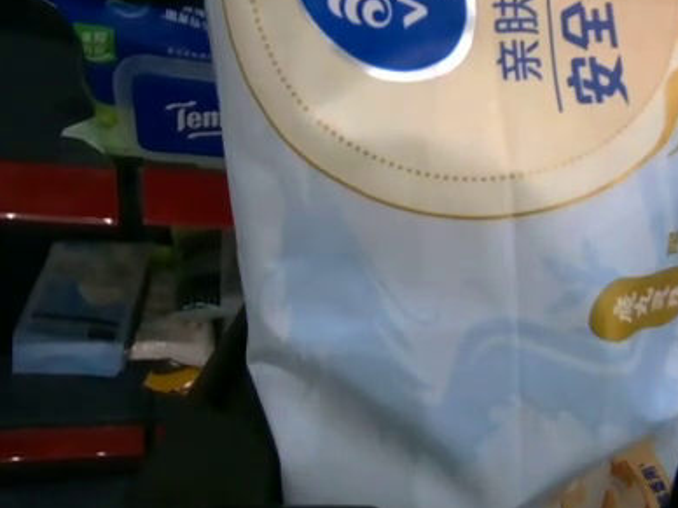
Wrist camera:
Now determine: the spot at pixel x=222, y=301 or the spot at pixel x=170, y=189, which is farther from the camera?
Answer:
spot at pixel x=222, y=301
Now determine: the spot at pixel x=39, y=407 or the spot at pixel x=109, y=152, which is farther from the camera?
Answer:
spot at pixel x=39, y=407
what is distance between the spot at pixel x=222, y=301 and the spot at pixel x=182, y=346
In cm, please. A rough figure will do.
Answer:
7
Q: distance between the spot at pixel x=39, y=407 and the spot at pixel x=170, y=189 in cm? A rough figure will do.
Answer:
43
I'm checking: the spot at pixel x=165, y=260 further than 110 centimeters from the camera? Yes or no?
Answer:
no
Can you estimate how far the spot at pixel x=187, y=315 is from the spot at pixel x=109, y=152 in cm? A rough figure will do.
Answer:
37
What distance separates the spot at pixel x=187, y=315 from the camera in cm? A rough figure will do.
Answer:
74
